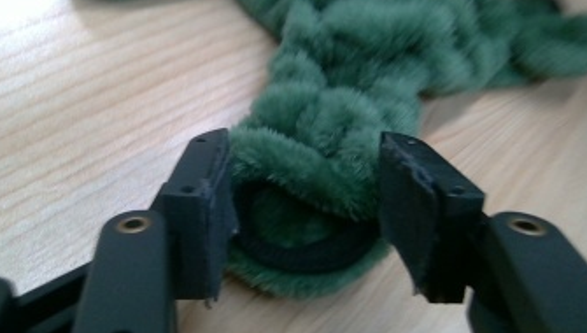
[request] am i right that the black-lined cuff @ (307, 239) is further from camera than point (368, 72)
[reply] no
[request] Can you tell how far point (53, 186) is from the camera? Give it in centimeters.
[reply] I'd estimate 10.0 cm.
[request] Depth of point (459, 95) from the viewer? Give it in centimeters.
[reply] 18.3 cm.
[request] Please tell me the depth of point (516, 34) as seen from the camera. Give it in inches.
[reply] 7.5 in or so.
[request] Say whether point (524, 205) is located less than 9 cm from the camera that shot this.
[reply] no
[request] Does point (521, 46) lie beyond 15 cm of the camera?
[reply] yes
